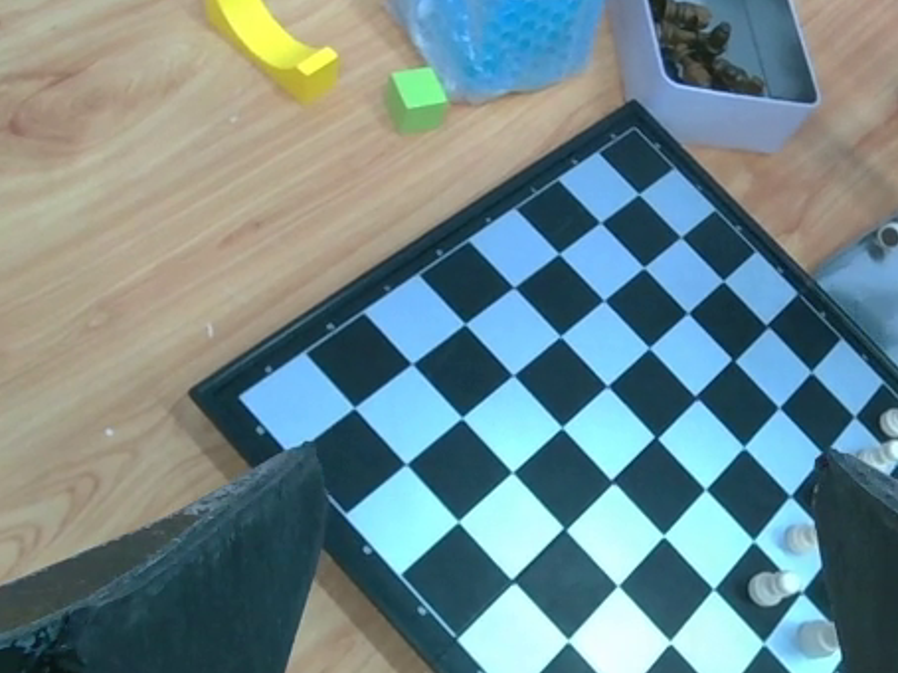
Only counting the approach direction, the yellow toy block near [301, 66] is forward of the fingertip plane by 33.0 cm.
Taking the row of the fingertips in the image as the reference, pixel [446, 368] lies above it.
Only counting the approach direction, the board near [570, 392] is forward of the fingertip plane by 18.2 cm.
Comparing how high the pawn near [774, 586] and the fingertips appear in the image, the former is lower.
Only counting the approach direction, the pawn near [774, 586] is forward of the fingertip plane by 9.7 cm.
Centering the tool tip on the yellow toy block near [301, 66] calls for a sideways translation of 14.7 cm to the left.
